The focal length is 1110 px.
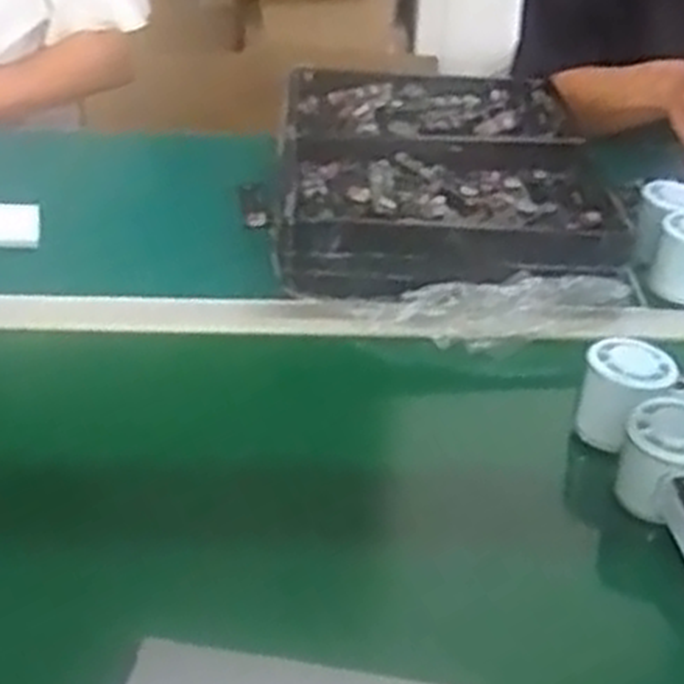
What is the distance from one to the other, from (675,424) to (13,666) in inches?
17.80

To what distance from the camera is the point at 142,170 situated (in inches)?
45.41

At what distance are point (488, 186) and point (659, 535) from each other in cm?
38.0

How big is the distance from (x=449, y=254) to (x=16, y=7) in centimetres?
64.3

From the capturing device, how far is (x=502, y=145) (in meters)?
1.02

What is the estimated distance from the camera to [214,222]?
1141 mm

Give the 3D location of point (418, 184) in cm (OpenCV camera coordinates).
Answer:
(6.5, -13.3, 93.9)

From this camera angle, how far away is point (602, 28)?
3.907 ft

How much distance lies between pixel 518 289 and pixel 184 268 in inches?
16.83

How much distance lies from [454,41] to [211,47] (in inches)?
21.57

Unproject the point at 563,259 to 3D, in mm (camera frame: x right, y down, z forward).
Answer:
(168, -62, 839)

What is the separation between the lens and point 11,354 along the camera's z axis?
87.5cm

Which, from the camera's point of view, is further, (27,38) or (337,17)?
(337,17)

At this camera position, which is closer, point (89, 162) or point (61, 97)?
point (89, 162)

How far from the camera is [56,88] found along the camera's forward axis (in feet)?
4.23

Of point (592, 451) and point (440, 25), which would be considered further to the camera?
point (440, 25)

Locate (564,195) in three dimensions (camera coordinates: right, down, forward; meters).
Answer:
(0.191, -0.125, 0.951)

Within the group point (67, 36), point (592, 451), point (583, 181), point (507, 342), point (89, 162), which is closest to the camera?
point (592, 451)

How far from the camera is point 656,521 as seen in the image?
668 mm

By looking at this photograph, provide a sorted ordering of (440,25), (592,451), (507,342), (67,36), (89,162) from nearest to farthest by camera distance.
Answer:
1. (592,451)
2. (507,342)
3. (89,162)
4. (67,36)
5. (440,25)

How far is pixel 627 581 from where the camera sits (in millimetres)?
699

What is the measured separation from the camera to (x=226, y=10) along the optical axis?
2.59 meters

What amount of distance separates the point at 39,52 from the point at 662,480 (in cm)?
91.2
